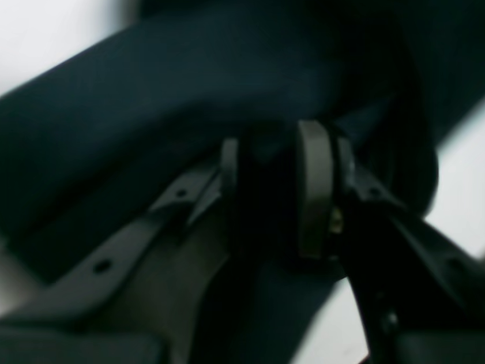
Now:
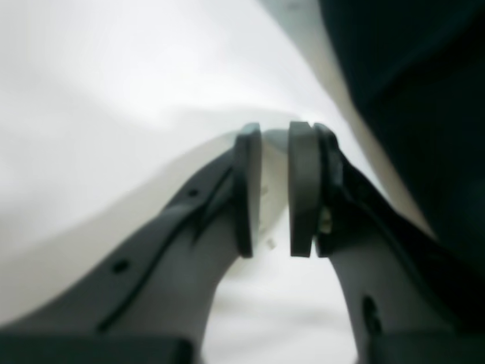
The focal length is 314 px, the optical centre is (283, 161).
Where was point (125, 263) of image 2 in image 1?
on the gripper
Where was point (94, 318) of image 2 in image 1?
on the gripper
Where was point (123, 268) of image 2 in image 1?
on the gripper
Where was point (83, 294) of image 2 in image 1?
on the gripper
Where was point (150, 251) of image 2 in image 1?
on the gripper
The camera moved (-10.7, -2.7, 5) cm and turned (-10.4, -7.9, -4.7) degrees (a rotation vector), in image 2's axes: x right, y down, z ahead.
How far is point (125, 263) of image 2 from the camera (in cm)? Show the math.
Same point in image 1: it moves with the camera, so can't triangulate
Depth ≈ 6.1 cm
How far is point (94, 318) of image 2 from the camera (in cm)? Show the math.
Same point in image 1: it moves with the camera, so can't triangulate
Depth ≈ 4.9 cm
